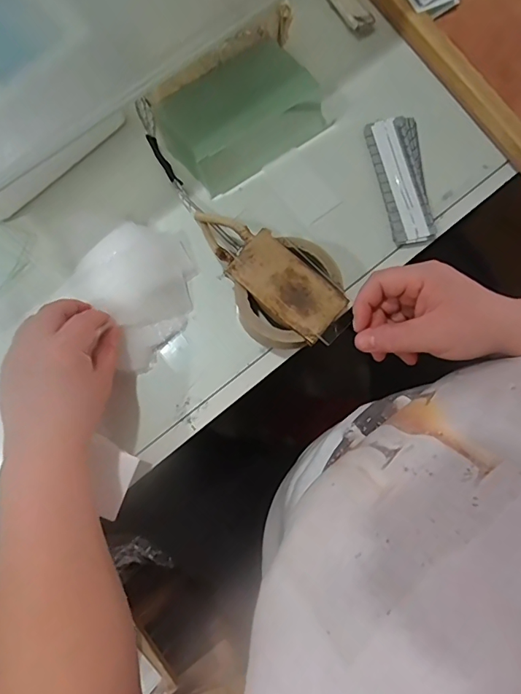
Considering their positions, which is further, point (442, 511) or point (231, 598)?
point (231, 598)

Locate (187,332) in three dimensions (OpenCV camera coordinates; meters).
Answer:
(-0.069, -0.014, 0.432)

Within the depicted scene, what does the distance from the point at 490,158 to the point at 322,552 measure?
429 millimetres

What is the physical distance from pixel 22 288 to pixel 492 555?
421mm

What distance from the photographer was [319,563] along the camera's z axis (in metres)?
0.274

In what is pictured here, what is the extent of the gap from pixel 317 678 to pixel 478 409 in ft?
0.597

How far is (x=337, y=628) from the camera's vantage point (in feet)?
0.775

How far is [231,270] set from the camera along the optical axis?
39.8 centimetres

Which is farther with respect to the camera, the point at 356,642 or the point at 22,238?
the point at 22,238

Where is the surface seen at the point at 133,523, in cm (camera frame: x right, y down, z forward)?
(-18.4, 25.7, 66.1)

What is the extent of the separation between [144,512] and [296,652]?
1.574 feet

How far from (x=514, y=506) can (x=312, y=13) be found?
1.639 ft

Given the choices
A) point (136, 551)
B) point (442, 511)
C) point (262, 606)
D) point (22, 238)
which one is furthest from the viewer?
point (136, 551)

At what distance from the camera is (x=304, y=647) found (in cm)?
23.9

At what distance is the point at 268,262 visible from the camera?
399 millimetres

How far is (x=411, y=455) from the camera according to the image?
296mm

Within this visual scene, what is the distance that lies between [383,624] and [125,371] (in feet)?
0.938

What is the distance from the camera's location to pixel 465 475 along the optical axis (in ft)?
0.879

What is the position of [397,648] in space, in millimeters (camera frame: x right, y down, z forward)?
(63, 139, 209)

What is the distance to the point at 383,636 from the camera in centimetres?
21.8

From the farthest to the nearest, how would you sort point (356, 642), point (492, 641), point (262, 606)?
point (262, 606) > point (356, 642) > point (492, 641)

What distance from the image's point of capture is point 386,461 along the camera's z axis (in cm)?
30.2

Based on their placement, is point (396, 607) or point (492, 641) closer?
point (492, 641)
